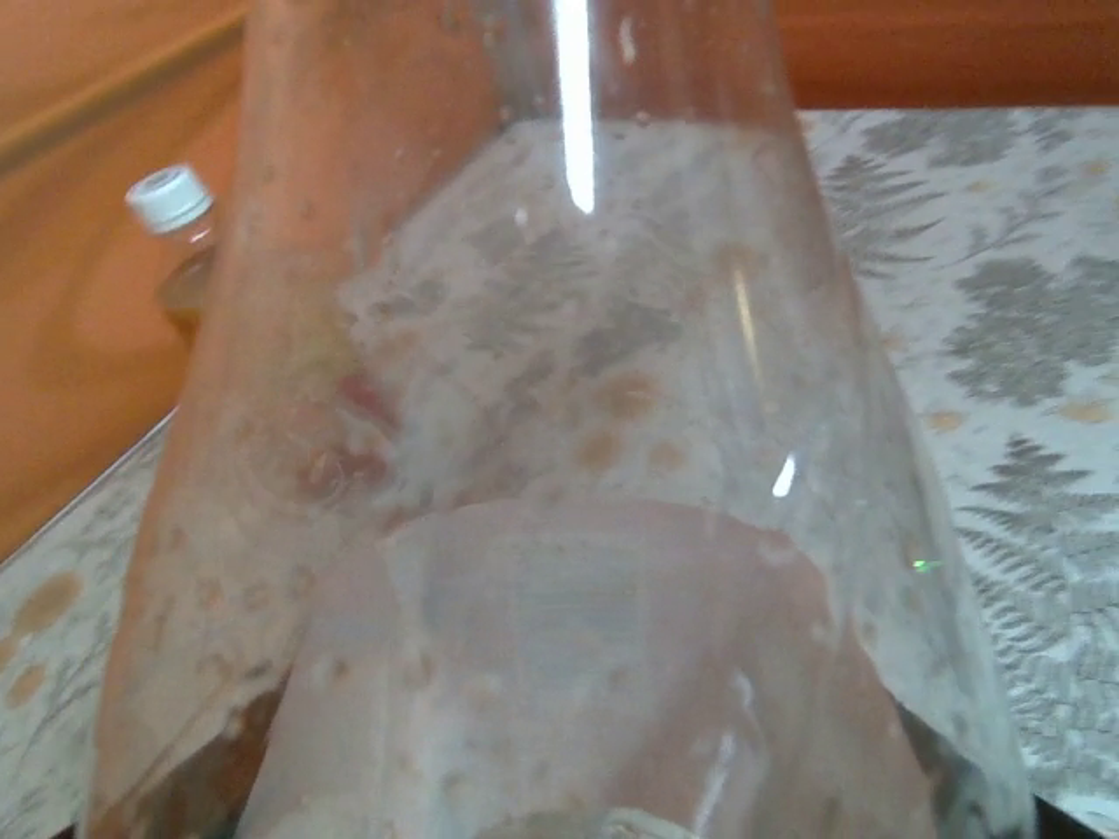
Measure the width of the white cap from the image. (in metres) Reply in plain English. Close to 0.029 metres.
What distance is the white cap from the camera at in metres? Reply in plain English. Around 0.289 metres.
